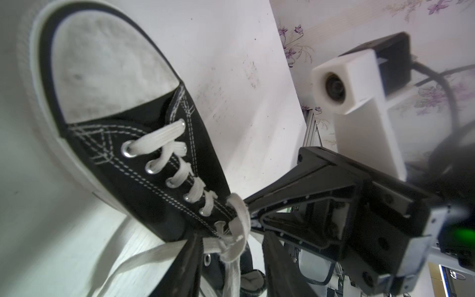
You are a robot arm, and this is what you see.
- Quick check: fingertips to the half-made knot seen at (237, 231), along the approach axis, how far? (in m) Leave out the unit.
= 0.021
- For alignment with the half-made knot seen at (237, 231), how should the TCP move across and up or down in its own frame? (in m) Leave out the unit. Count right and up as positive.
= 0.002, -0.020
